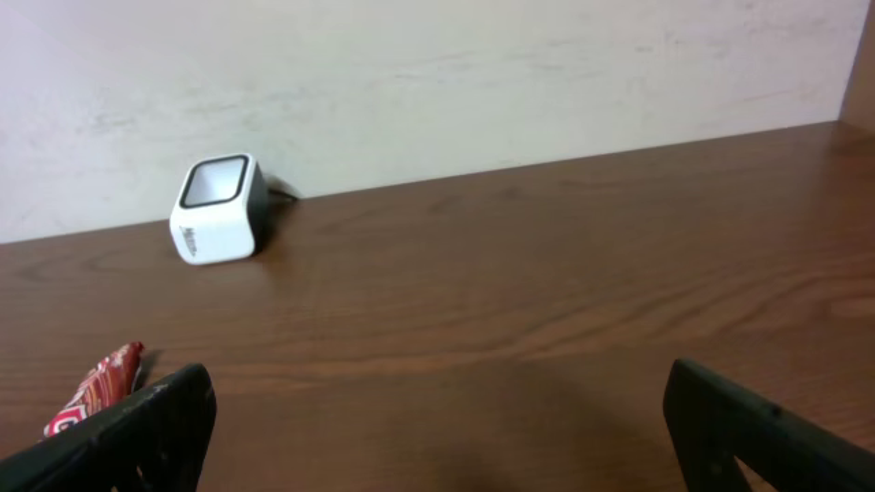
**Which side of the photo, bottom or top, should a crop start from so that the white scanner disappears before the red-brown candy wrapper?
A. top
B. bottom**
A

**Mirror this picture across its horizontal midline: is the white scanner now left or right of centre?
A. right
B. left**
B

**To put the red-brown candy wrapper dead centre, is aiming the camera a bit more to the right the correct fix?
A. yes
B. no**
B

